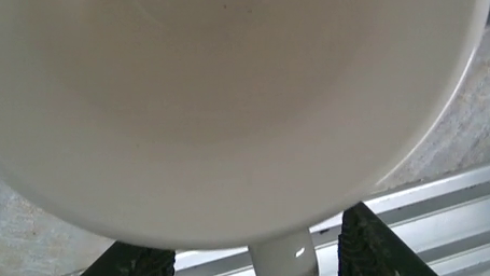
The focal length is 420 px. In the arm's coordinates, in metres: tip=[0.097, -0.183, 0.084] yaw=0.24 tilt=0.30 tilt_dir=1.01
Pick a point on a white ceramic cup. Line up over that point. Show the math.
White ceramic cup: pixel (191, 26)
Going straight down, the gripper lands at: (212, 108)
Gap right in the picture ≈ -0.008 m
Gap up in the picture ≈ 0.035 m
Picture right, in the arm's axes = (cos(yaw), sin(yaw)) = (cos(0.24), sin(0.24)) = (0.971, 0.238)
Picture up, in the arm's axes = (-sin(yaw), cos(yaw)) = (-0.238, 0.971)
Move = gap right * picture right + gap up * picture up = -0.008 * (0.971, 0.238) + 0.035 * (-0.238, 0.971) = (-0.016, 0.032) m
New position = tip + move = (0.097, -0.183) + (-0.016, 0.032) = (0.081, -0.151) m
Length of the move = sqrt((-0.016)^2 + 0.032^2) = 0.036 m
Lined up before the move (within 0.02 m)? 0.036 >= 0.02, so no
